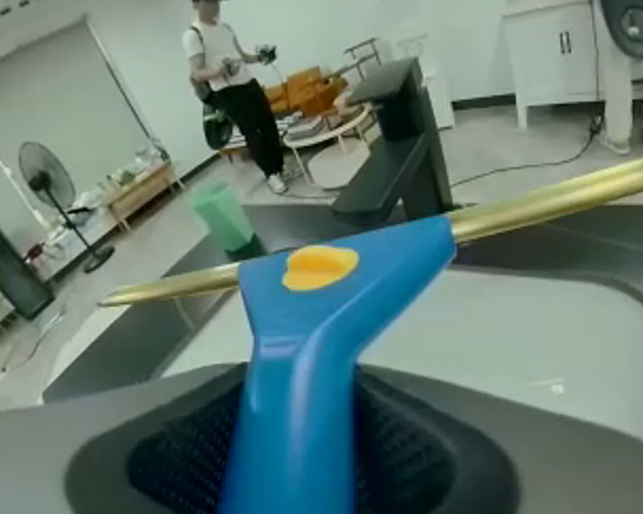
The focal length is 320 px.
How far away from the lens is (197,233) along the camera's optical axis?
2.778 meters

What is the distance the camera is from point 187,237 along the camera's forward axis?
2789mm

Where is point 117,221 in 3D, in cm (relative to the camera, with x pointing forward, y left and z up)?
(362.1, 259.9, 39.4)

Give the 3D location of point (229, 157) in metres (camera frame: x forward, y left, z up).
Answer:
(4.350, 1.332, 1.420)

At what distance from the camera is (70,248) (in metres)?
3.337

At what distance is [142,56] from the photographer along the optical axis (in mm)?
3437

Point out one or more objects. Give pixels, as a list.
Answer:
- squeegee [322,318]

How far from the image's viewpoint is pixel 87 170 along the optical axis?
134.99 inches

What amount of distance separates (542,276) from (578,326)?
6.5cm

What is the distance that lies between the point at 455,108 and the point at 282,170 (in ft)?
5.496

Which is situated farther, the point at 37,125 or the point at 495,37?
the point at 37,125

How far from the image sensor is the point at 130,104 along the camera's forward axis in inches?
141.77

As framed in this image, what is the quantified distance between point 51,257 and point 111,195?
1070 millimetres

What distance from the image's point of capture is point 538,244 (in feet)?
1.022

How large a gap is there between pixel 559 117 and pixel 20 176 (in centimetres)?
543.9

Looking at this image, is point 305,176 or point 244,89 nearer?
point 244,89

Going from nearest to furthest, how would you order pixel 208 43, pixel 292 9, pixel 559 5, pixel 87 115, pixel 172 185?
pixel 559 5, pixel 208 43, pixel 292 9, pixel 87 115, pixel 172 185

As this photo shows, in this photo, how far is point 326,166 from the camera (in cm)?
220.1
